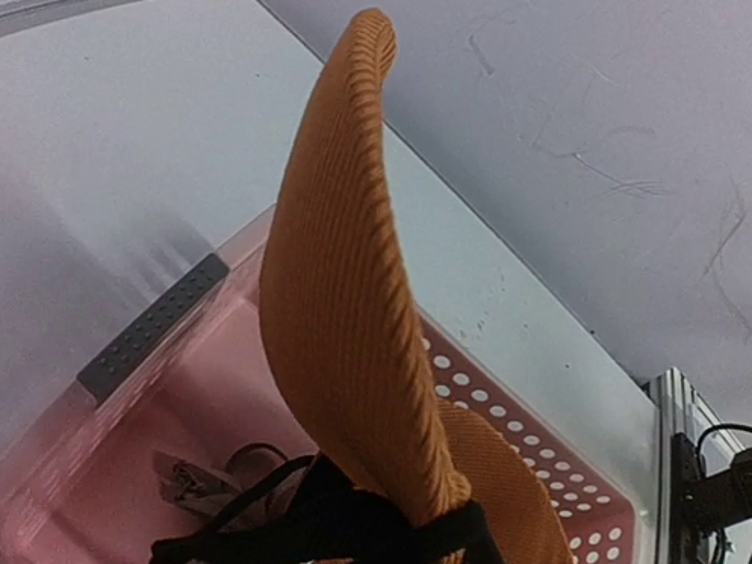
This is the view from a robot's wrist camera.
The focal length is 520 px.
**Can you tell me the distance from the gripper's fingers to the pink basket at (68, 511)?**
17.9cm

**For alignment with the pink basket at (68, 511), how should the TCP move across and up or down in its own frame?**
15.6cm left, 8.0cm down

